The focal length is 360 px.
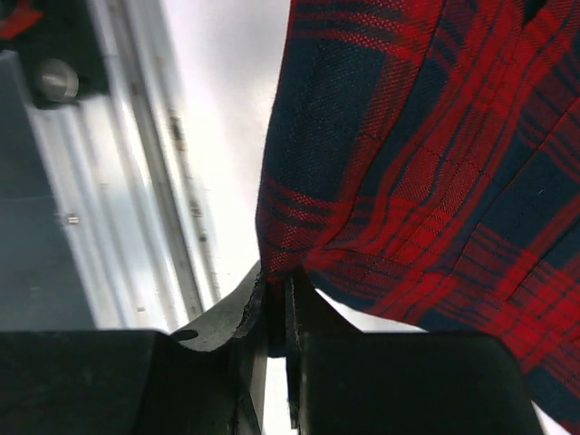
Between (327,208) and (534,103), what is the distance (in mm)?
145

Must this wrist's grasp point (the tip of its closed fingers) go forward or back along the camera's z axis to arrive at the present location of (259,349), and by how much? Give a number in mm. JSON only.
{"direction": "back", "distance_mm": 70}

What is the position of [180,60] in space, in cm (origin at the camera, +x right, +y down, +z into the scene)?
(-7.4, -10.7, 24.1)

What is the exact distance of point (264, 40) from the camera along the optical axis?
8.80 inches

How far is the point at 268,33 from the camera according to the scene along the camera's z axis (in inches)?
8.75

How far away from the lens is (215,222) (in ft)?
0.85

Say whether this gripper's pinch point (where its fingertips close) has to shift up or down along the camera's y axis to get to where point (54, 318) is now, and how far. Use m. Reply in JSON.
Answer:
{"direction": "down", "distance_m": 0.071}

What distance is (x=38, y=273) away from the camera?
321mm

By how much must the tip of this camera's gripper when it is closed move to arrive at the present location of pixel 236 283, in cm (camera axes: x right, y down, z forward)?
(-3.5, 2.7, 11.7)

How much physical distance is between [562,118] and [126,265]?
30.4cm

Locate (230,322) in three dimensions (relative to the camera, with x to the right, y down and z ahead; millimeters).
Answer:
(-14, 24, 84)

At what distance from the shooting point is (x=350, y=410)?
30 millimetres

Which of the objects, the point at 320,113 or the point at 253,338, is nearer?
the point at 253,338

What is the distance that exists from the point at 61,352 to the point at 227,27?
0.777 feet

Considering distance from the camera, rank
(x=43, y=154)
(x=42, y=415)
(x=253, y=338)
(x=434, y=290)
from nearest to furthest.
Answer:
(x=42, y=415)
(x=253, y=338)
(x=434, y=290)
(x=43, y=154)

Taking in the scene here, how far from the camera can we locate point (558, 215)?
0.20 m

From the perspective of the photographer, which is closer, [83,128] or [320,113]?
[320,113]

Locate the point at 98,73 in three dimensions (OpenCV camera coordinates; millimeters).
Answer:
(-139, -105, 257)

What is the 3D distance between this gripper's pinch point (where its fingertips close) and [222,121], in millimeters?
133

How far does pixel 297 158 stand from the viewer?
0.10m

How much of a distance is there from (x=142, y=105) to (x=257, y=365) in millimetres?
237

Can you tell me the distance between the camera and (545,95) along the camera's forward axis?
0.598 ft

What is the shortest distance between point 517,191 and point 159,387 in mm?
216

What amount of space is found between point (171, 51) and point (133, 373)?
25.6 cm

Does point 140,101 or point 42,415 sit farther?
point 140,101

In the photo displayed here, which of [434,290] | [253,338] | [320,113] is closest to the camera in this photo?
[253,338]

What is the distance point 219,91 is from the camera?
23.8cm
